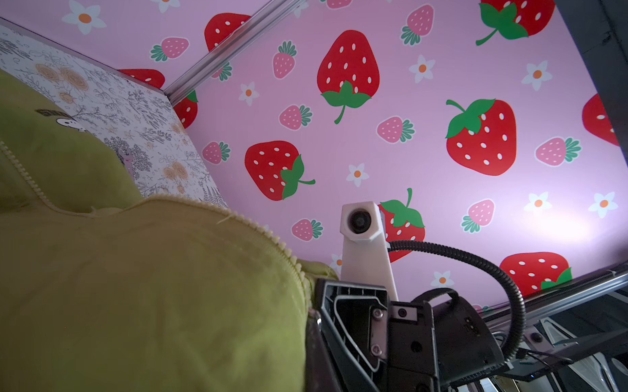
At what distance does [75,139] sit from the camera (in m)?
0.25

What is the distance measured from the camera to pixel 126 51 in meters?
0.50

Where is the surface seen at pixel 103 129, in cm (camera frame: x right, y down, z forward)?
(-37.5, -11.2, 39.1)

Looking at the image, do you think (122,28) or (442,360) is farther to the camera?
(122,28)

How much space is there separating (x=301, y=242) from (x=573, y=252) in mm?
736

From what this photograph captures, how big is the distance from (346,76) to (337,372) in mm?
687

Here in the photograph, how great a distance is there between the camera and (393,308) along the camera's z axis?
0.577 ft

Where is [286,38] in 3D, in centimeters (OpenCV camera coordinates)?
(-8.0, -41.7, 65.7)

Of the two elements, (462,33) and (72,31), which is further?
(462,33)

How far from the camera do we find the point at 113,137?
402 mm

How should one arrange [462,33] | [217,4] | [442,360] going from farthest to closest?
[462,33]
[217,4]
[442,360]

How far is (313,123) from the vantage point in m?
0.67

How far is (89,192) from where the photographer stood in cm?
25.0

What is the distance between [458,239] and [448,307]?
20.22 inches

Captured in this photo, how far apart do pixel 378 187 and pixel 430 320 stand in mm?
524

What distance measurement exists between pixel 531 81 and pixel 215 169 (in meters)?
0.88

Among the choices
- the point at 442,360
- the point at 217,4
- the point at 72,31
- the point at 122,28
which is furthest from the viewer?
the point at 217,4

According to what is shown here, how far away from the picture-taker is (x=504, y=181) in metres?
0.63

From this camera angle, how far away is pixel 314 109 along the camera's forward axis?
664 millimetres

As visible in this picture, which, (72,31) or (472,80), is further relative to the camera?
(472,80)

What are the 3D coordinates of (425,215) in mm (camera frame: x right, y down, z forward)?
(315, 54, 662)

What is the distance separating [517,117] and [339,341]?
0.75 meters

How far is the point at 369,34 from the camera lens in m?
0.63
